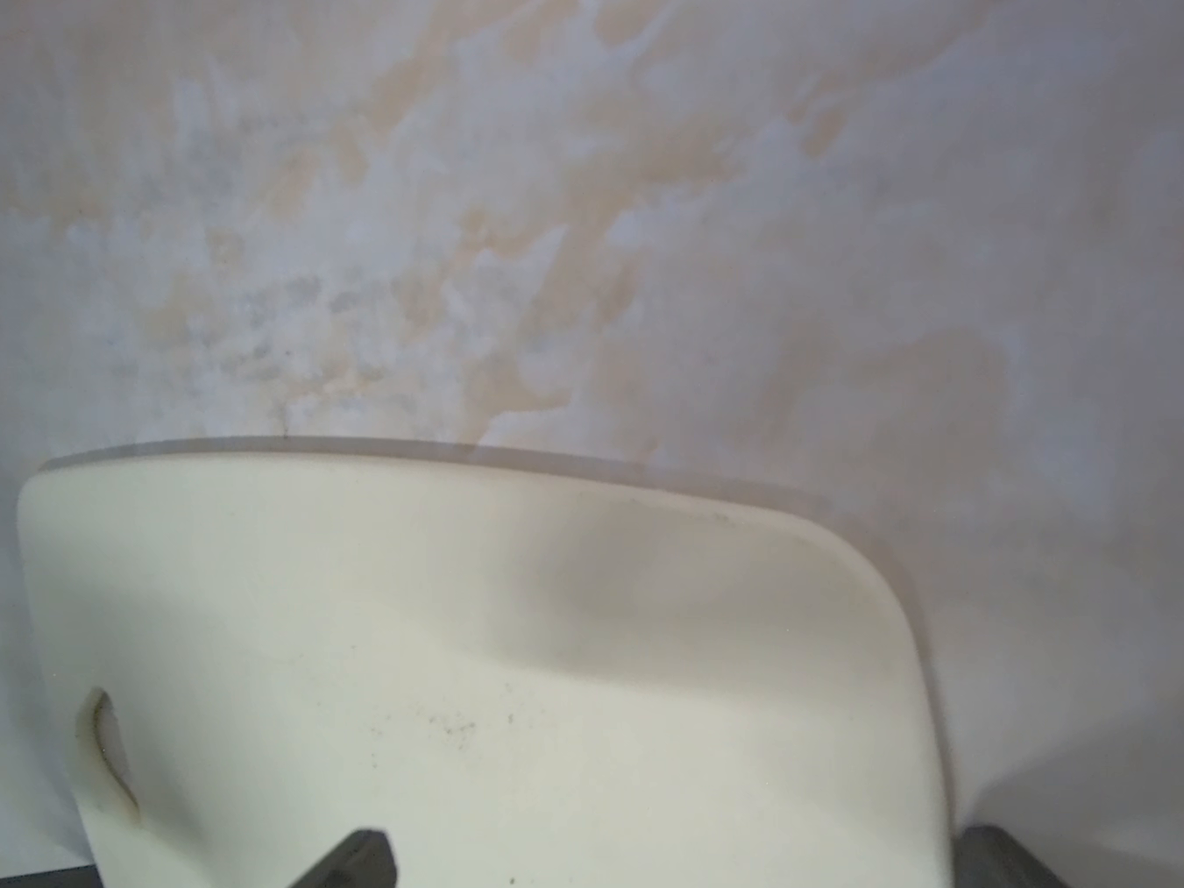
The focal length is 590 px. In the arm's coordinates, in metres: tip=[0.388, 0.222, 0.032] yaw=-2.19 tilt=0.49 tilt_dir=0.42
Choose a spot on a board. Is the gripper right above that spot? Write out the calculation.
Board: pixel (567, 671)
Where the gripper would land: (703, 772)
Gap right in the image ≈ -0.028 m
Gap up in the image ≈ 0.012 m
Image right, in the arm's axes = (cos(yaw), sin(yaw)) = (cos(-2.19), sin(-2.19)) = (-0.580, -0.814)
Image up, in the arm's axes = (-sin(yaw), cos(yaw)) = (0.814, -0.580)
Move = gap right × image right + gap up × image up = -0.028 × (-0.580, -0.814) + 0.012 × (0.814, -0.580) = (0.026, 0.016) m
Target = tip + move = (0.388, 0.222) + (0.026, 0.016) = (0.414, 0.238) m
Distance to move = √(0.026² + 0.016²) = 0.031 m
Lined up (within 0.02 m)? 0.031 ≥ 0.02, so no
